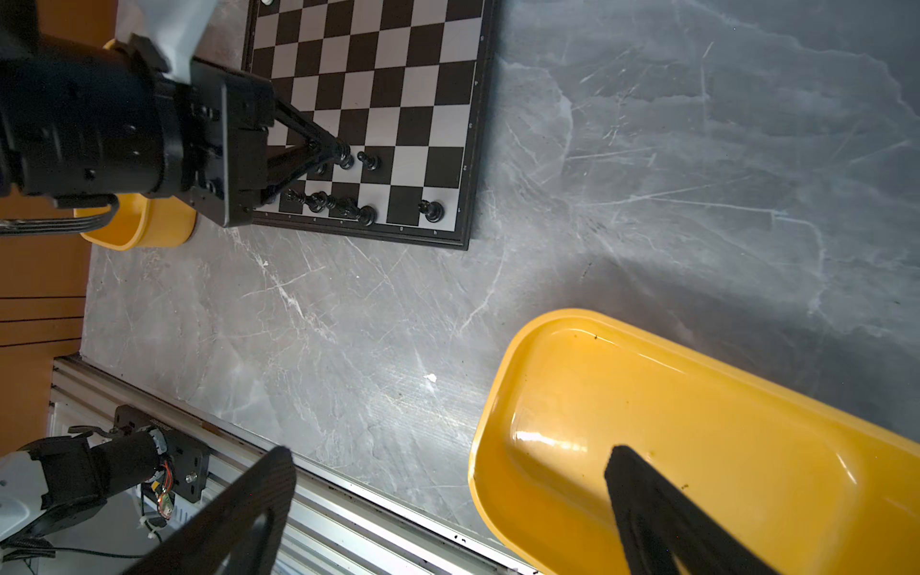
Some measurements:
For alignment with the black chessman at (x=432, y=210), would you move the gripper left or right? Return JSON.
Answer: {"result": "left"}
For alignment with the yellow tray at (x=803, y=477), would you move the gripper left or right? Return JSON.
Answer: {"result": "right"}
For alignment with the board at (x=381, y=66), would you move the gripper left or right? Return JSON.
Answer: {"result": "left"}
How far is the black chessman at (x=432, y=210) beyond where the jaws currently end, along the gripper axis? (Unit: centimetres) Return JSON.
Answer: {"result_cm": 21.7}
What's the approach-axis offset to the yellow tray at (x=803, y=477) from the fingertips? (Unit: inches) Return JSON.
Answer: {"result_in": 2.9}
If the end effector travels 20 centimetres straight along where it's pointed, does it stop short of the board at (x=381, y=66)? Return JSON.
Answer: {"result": true}
